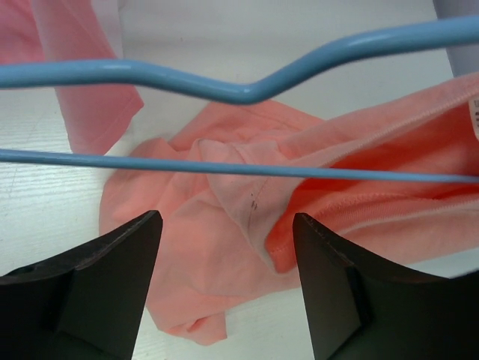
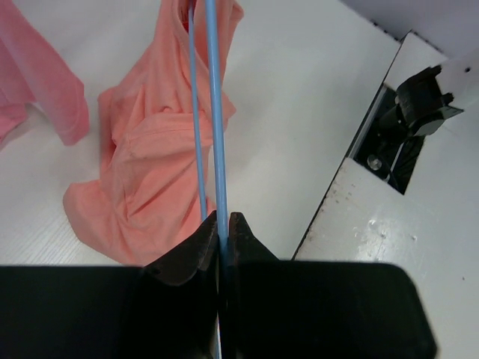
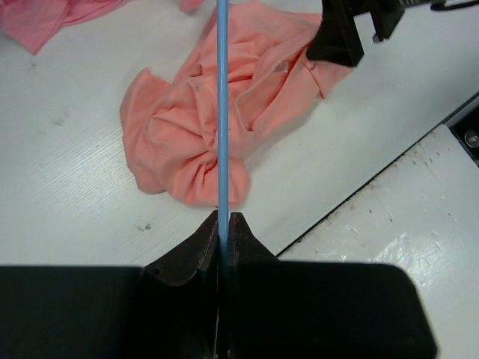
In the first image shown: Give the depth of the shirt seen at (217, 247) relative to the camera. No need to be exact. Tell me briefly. 0.27 meters from the camera.
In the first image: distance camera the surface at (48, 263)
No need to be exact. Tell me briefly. About 0.08 meters from the camera.
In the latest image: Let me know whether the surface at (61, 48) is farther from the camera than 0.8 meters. no
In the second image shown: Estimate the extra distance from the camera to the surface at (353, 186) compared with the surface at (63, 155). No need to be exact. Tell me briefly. 0.09 meters.
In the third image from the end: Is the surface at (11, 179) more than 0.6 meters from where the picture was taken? no
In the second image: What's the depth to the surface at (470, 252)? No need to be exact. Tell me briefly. About 0.52 meters from the camera.
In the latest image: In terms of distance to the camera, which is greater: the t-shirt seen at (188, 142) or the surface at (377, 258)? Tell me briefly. The surface at (377, 258), I'd say.
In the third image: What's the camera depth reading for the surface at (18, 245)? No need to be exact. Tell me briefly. The surface at (18, 245) sits about 0.38 meters away.
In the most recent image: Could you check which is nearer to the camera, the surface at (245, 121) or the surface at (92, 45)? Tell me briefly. The surface at (245, 121) is in front.
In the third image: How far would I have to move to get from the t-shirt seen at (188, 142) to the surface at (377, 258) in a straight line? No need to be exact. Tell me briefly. I'd say 0.32 meters.
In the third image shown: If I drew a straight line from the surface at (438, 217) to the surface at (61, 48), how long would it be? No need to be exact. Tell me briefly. Straight line: 0.62 meters.
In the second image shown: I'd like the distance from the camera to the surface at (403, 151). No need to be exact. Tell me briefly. Around 0.56 meters.
